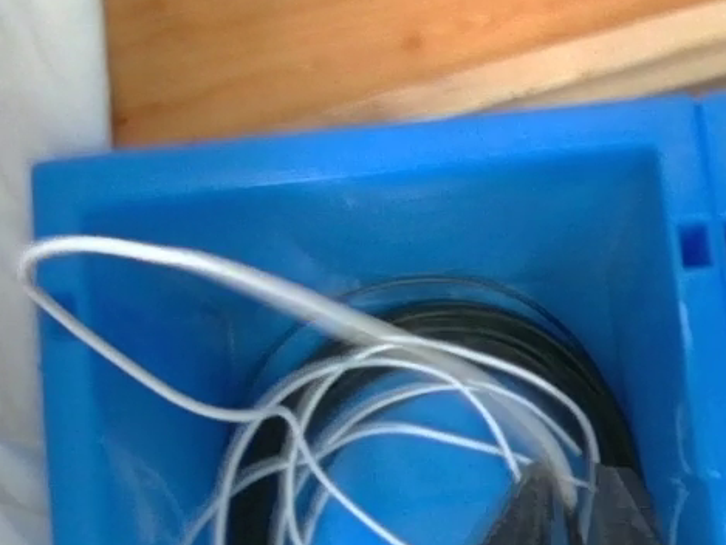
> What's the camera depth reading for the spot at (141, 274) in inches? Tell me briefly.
I'd estimate 10.5 in.
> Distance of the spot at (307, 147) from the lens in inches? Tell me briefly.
It's roughly 9.4 in from the lens.
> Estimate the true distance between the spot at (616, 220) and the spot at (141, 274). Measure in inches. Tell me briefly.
4.8 in
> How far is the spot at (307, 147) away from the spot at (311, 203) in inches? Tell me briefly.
Close to 0.7 in.
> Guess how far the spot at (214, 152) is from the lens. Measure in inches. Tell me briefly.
9.6 in from the camera.
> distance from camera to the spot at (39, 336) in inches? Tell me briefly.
Somewhere near 9.3 in.
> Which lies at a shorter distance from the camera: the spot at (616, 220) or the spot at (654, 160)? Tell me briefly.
Closer: the spot at (654, 160)
